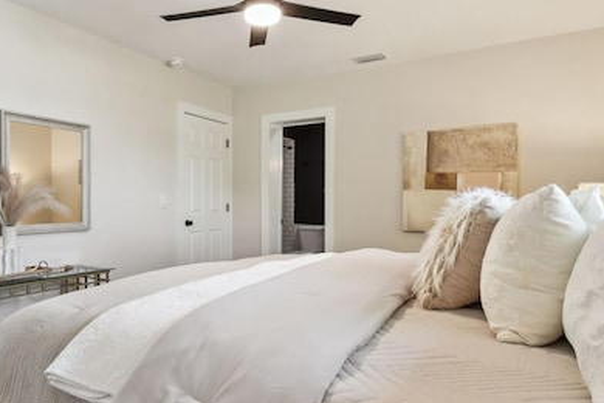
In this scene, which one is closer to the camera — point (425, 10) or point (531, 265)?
point (531, 265)

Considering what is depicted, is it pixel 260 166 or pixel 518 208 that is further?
pixel 260 166

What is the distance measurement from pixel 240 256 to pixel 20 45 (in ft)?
9.77

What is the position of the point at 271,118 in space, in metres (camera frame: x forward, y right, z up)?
(4.77, -0.35, 0.90)

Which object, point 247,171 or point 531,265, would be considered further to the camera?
point 247,171

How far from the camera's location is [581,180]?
3.64 m

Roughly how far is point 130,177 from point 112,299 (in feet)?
8.31

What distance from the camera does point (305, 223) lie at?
7046 millimetres

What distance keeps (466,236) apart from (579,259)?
0.43m

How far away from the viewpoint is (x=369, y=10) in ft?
10.1

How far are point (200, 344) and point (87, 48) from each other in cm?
312

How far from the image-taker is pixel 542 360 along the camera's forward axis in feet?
3.50

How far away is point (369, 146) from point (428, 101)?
0.65 meters

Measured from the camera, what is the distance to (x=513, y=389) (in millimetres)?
917

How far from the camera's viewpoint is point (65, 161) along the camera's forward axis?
10.3 ft

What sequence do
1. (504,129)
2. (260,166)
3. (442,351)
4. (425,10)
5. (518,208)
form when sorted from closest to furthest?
(442,351) → (518,208) → (425,10) → (504,129) → (260,166)

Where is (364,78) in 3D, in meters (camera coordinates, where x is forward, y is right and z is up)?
(4.37, 0.58, 1.19)

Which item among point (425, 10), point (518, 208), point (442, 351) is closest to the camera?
point (442, 351)

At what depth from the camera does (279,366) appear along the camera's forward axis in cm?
91

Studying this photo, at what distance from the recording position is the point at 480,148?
389 cm

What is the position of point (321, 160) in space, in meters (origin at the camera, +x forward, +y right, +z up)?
(7.07, 0.27, 0.65)

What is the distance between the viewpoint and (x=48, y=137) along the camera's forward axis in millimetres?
3012

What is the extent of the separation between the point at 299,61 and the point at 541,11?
6.19ft
